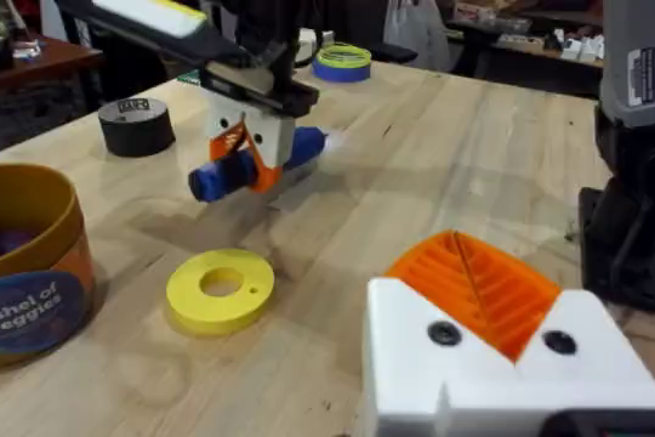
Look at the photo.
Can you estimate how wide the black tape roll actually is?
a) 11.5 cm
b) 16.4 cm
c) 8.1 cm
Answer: c) 8.1 cm
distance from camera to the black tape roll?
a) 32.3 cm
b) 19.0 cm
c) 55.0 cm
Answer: c) 55.0 cm
